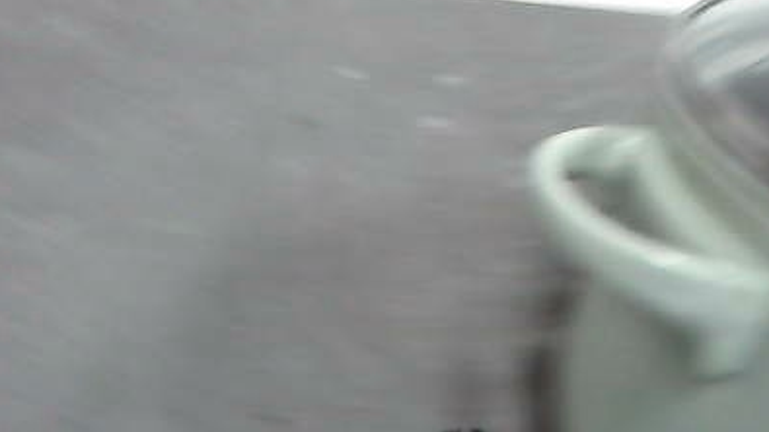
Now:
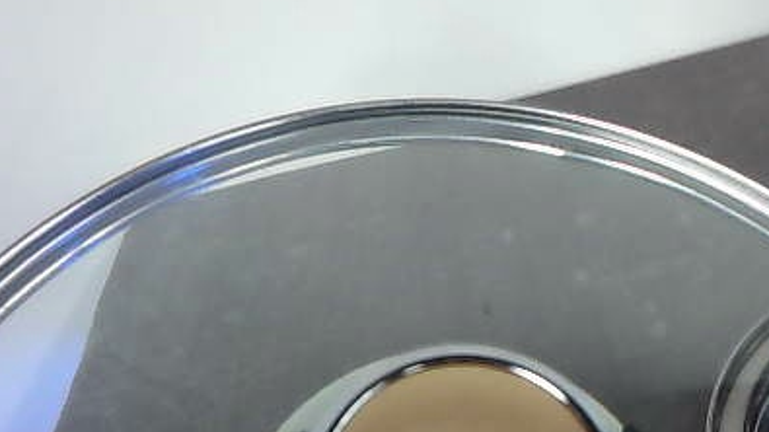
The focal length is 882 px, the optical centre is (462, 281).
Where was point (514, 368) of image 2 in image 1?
moved
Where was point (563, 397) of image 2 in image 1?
moved
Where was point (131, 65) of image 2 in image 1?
out of view
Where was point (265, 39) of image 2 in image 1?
out of view
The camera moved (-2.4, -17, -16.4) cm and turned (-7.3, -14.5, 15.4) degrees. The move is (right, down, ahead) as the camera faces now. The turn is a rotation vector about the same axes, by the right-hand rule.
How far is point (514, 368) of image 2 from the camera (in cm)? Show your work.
In image 1: it moved, so can't triangulate
Estimated depth: about 11.4 cm
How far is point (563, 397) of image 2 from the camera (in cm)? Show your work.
In image 1: it moved, so can't triangulate
Estimated depth: about 11.2 cm
